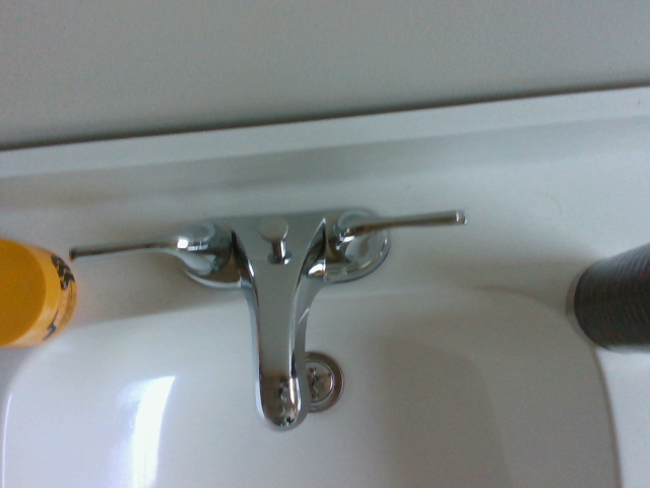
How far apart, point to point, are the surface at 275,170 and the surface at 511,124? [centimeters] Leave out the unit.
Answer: 15.1
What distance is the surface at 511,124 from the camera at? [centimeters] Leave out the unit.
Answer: 37.1
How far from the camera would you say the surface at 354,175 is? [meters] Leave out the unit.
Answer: 0.428
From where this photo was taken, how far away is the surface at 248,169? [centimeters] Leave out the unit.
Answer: 40.4
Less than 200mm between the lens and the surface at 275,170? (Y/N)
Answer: N
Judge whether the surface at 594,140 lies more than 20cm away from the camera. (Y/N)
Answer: Y
